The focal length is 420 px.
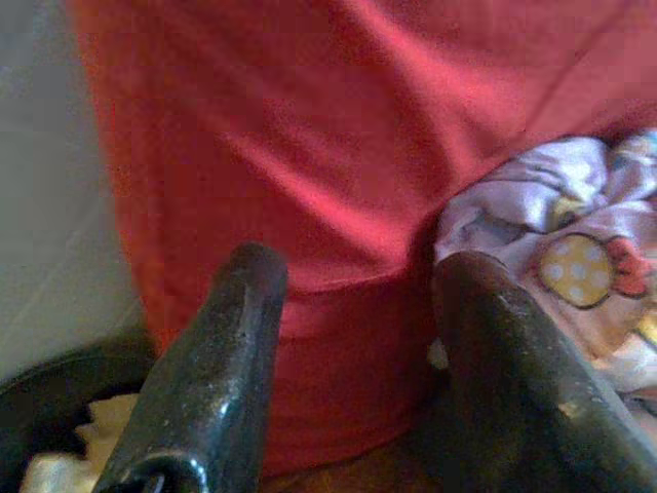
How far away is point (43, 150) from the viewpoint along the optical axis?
0.330 metres

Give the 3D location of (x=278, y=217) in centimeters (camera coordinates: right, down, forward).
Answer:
(-3.0, -1.9, 25.7)

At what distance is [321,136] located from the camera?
8.23 inches

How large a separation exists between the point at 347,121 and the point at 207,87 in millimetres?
69

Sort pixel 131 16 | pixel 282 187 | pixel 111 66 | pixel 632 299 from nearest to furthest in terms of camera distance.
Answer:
pixel 131 16 < pixel 111 66 < pixel 282 187 < pixel 632 299

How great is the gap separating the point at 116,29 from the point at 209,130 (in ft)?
0.170

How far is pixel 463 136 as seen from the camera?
26.7 centimetres

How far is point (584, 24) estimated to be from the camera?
0.228 meters

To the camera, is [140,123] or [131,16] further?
[140,123]

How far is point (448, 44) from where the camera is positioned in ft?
0.615

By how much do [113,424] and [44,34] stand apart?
1.530 feet

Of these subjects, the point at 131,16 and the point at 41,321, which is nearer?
the point at 131,16

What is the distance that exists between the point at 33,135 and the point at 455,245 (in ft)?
1.258

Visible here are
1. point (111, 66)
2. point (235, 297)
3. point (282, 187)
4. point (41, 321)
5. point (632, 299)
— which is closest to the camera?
point (235, 297)

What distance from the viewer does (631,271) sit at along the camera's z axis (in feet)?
1.119

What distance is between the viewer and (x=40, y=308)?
0.433m

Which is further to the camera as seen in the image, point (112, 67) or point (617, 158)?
point (617, 158)

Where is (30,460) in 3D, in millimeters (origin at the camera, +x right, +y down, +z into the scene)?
(-367, 263, 514)

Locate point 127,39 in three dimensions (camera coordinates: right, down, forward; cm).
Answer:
(-7.8, -8.2, 16.2)

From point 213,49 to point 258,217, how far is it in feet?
0.362

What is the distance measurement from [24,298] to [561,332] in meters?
0.488

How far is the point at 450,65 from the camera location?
0.200 meters

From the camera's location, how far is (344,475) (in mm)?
688
